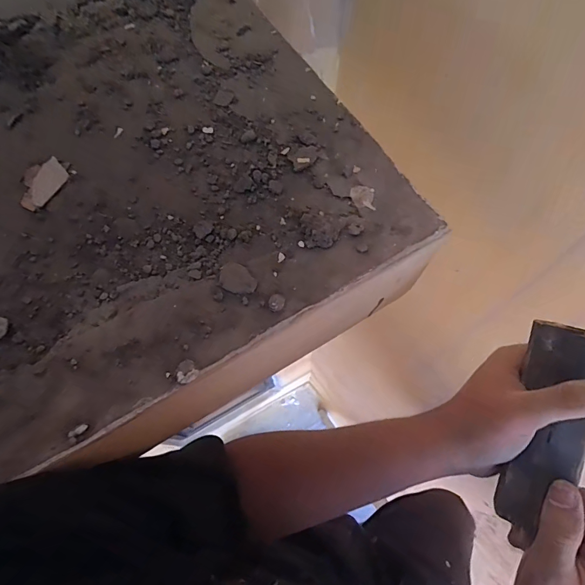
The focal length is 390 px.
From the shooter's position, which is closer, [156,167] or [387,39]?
[156,167]

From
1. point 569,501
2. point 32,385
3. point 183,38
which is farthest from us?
point 183,38

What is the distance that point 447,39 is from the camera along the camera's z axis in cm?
34.4

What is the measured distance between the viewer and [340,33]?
46.0 centimetres

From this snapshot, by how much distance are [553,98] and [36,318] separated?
386mm

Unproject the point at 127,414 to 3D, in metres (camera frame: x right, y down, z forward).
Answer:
(-0.087, 0.064, 0.203)

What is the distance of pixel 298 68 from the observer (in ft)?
0.99

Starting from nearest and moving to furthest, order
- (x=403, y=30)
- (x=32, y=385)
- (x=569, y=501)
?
(x=32, y=385) → (x=569, y=501) → (x=403, y=30)

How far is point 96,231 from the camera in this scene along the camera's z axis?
0.25 meters

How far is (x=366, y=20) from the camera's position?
41.7cm

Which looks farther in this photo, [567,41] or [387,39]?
[387,39]

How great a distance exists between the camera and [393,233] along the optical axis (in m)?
0.25

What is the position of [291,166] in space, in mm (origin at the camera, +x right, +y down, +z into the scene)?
(-1, -88, 270)

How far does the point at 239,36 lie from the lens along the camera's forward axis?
31.9 cm

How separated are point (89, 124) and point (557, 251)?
0.40m

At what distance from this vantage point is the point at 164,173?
265mm

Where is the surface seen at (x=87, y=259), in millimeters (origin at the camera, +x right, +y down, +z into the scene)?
(-128, -20, 241)

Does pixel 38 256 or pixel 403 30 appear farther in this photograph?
pixel 403 30

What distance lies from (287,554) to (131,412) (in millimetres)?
256

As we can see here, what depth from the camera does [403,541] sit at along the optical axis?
674 mm

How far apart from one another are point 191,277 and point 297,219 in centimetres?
7.7

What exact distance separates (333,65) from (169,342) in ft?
1.44

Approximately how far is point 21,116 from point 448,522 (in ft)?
2.67
